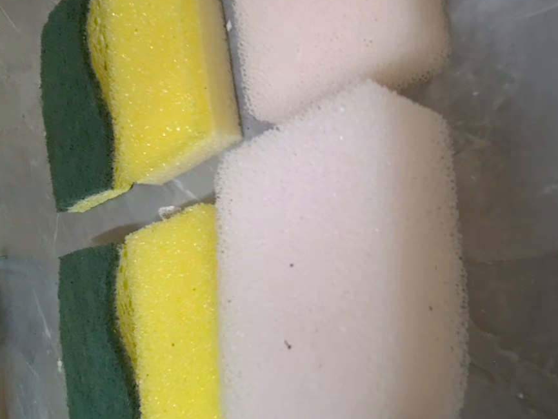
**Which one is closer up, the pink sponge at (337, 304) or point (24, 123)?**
The pink sponge at (337, 304)

